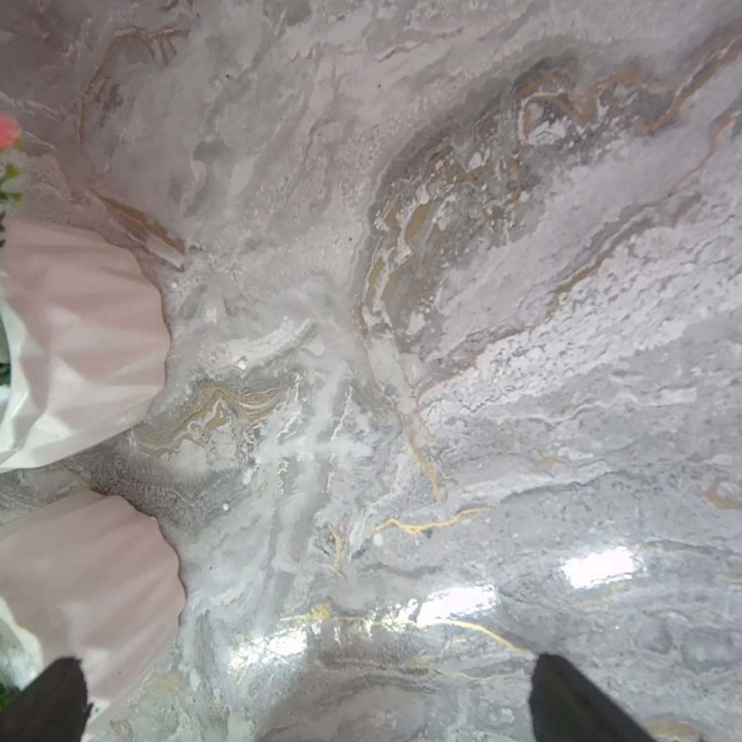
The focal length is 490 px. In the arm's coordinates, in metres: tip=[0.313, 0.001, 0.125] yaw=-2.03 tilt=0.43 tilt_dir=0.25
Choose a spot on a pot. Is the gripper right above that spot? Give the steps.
Pot: at (75, 294)
Going straight down, the gripper lands at: (382, 497)
Error right in the image ≈ -0.101 m
Error up in the image ≈ 0.076 m
Image right, in the arm's axes = (cos(yaw), sin(yaw)) = (cos(-2.03), sin(-2.03)) = (-0.443, -0.896)
Image up, in the arm's axes = (-sin(yaw), cos(yaw)) = (0.896, -0.443)
Move = error right × image right + error up × image up = -0.101 × (-0.443, -0.896) + 0.076 × (0.896, -0.443) = (0.113, 0.057) m
New position = tip + move = (0.313, 0.001) + (0.113, 0.057) = (0.426, 0.058) m
Length of the move = √(0.113² + 0.057²) = 0.127 m
Lined up (within 0.02 m)? 0.127 ≥ 0.02, so no
